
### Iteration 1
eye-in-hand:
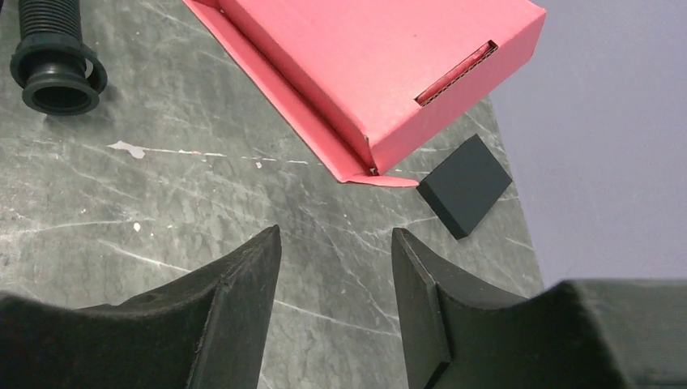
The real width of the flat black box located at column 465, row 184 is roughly 10.1 cm.

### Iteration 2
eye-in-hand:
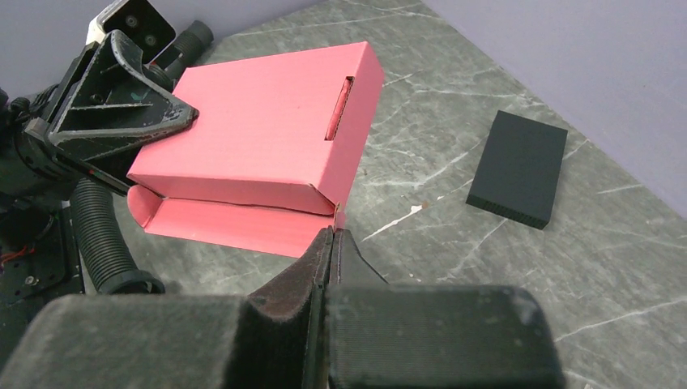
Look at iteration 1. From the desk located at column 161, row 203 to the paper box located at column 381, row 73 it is 31.4 cm.
